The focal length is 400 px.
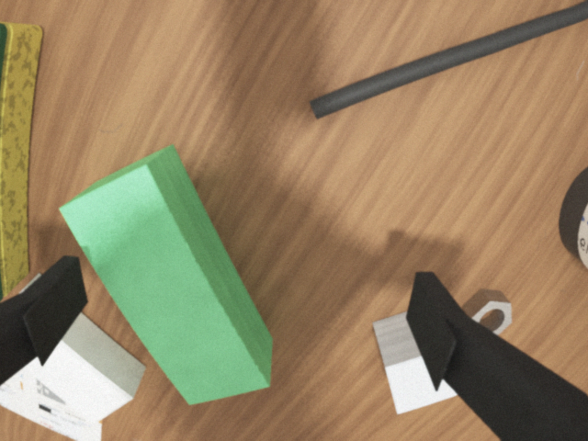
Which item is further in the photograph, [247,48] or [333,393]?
[333,393]

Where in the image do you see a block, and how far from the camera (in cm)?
[173, 277], 11.9 cm

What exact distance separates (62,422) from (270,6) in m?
0.24

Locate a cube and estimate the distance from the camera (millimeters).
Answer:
(406,366), 135 millimeters

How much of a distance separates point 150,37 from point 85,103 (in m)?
0.03

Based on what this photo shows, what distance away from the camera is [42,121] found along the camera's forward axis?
0.418ft

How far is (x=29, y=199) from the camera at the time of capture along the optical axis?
139 mm

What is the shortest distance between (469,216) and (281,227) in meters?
0.07

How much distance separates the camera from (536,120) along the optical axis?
0.426 feet

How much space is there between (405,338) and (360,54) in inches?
4.11

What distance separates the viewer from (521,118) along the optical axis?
0.425 feet

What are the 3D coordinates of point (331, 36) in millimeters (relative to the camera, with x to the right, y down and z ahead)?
(12, -59, 120)

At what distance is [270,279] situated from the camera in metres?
0.15

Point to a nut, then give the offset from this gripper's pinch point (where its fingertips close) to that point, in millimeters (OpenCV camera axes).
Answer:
(487,303), offset (94, 14, 36)

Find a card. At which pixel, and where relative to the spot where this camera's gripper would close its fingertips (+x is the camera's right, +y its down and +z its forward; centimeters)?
(45, 407), offset (-13.1, 9.1, 7.5)

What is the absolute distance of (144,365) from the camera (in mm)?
171

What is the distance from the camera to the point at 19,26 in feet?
0.33

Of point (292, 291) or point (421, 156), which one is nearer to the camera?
point (421, 156)

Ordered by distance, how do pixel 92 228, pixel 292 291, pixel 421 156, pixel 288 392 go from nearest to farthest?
pixel 92 228
pixel 421 156
pixel 292 291
pixel 288 392

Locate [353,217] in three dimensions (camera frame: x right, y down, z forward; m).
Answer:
(0.021, -0.001, 0.144)

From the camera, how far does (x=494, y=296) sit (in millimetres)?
152
